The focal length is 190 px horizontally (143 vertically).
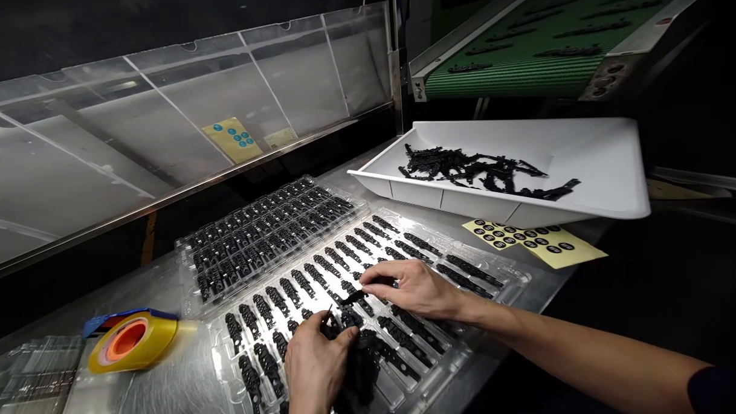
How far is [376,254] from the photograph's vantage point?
40.3 centimetres

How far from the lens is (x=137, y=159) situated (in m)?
0.36

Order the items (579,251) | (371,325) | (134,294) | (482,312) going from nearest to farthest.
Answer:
(482,312)
(371,325)
(579,251)
(134,294)

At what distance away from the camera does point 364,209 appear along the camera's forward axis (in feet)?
1.65

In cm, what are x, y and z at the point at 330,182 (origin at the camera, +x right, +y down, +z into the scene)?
(-13.2, -11.5, 65.4)

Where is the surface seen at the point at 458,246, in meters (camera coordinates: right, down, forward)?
(0.170, 0.101, 0.392)

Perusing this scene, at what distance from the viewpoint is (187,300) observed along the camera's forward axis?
340 mm

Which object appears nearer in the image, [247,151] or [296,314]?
[296,314]

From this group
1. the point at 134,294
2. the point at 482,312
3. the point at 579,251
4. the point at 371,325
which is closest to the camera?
the point at 482,312

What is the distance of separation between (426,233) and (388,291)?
21.5cm

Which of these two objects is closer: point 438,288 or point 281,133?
point 438,288

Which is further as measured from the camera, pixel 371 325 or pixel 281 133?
pixel 281 133

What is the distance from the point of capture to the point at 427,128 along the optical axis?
2.264 feet

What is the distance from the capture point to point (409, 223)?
1.483ft

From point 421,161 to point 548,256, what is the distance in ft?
1.34

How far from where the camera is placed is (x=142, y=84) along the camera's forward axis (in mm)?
311

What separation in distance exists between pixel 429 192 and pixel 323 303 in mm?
362

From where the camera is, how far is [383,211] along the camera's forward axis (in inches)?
19.45

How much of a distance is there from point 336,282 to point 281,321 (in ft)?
0.42

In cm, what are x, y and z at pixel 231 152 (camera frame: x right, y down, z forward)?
(-37.2, -19.8, 47.4)

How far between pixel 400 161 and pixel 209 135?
0.53 meters

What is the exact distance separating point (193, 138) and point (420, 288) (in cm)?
62.8

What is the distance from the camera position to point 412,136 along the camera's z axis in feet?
2.26
